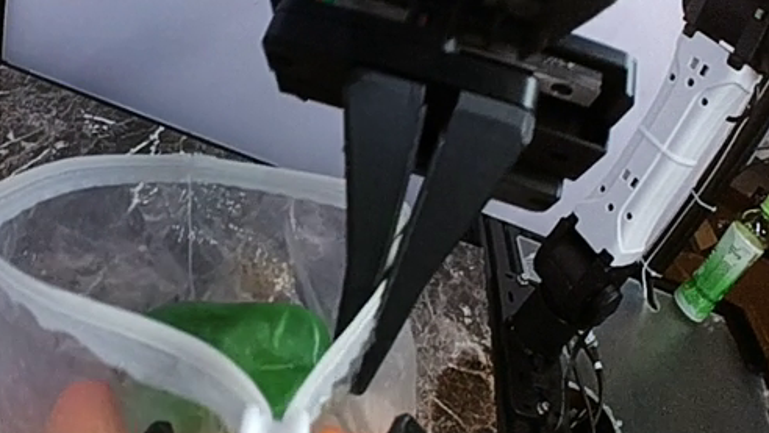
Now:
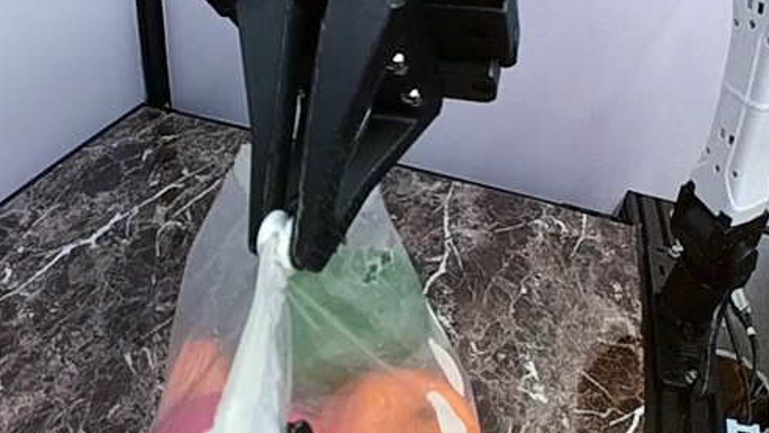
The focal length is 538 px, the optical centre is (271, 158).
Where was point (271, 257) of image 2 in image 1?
moved
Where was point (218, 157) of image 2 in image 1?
[47, 122]
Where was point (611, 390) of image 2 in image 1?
[465, 418]
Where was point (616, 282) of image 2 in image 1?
[465, 305]
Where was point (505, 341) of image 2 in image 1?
hidden
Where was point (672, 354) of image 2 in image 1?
[523, 384]
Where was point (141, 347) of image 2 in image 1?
out of view
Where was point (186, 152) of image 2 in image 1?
[14, 113]
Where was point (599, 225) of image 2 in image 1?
hidden
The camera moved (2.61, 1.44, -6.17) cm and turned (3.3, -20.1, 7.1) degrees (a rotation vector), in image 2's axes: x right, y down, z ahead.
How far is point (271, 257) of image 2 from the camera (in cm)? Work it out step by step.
In image 1: it moved, so can't triangulate
Estimated depth: about 14.3 cm
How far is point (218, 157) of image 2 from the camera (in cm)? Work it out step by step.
In image 1: (47, 122)
Lens distortion: too large to triangulate
Estimated depth: about 68.0 cm
